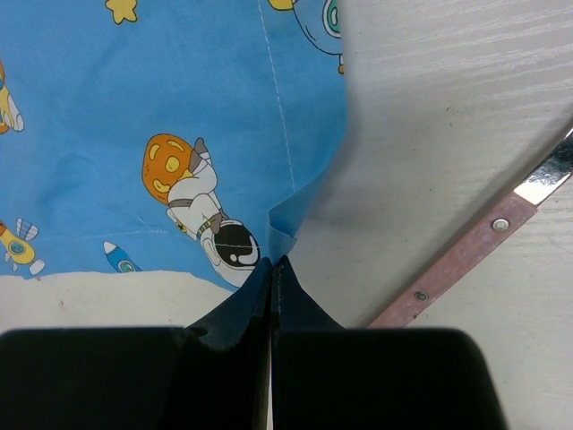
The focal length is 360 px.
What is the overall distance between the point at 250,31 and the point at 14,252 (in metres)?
0.249

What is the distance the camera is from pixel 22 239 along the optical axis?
25.0 cm

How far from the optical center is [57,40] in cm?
16.1

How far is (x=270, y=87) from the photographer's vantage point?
0.140 meters

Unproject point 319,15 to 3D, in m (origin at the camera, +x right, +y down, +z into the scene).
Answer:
(0.011, -0.071, 0.124)

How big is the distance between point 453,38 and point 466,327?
124 millimetres

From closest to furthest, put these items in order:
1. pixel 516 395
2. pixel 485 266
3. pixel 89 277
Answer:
pixel 485 266, pixel 516 395, pixel 89 277

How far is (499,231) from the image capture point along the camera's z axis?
0.453 feet

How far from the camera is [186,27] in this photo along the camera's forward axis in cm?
14.0

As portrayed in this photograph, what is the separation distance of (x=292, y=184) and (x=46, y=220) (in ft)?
0.580

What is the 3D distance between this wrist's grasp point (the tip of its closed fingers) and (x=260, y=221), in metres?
0.029

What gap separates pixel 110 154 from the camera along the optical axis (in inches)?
7.26

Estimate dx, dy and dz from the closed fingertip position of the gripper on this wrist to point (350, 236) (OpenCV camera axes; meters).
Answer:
(0.034, -0.011, 0.013)

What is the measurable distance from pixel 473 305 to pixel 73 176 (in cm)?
22.0

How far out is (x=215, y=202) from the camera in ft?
0.572

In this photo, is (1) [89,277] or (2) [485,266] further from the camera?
(1) [89,277]

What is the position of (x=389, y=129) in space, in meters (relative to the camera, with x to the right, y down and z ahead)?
(0.039, -0.034, 0.136)

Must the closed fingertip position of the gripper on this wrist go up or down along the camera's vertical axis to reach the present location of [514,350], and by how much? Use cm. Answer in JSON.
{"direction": "down", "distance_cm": 4.2}

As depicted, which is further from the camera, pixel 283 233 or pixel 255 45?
pixel 283 233

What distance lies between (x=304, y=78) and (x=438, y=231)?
83mm

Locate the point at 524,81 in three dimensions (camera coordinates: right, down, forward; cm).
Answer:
(7.7, -4.4, 11.5)

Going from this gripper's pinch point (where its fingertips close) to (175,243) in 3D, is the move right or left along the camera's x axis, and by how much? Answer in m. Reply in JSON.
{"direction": "left", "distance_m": 0.058}

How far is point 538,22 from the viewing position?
107 mm

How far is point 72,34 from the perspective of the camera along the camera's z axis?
0.157m

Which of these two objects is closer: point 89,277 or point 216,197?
point 216,197

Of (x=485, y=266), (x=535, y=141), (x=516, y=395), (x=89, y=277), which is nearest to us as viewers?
(x=535, y=141)

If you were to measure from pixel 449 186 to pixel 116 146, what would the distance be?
15.9cm
